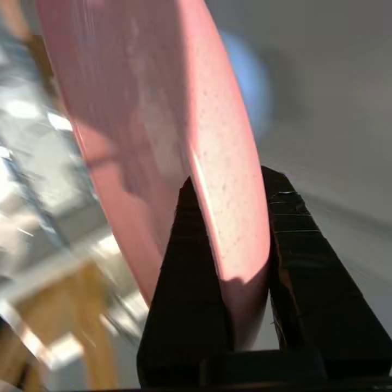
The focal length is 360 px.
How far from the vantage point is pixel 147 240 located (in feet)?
0.695

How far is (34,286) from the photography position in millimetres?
244

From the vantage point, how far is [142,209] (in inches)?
8.14

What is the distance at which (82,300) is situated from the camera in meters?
0.252

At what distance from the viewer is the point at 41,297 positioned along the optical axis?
246 millimetres

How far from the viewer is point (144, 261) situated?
0.714 feet
